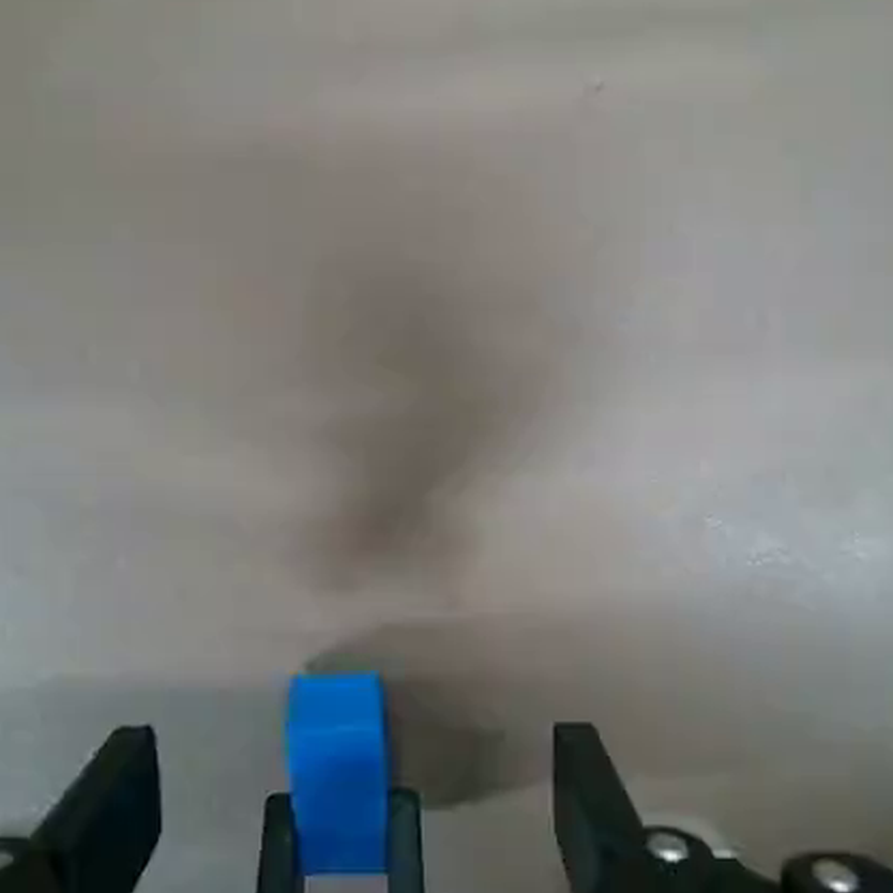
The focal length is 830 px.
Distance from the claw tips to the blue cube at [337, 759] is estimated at 0.6 centimeters.
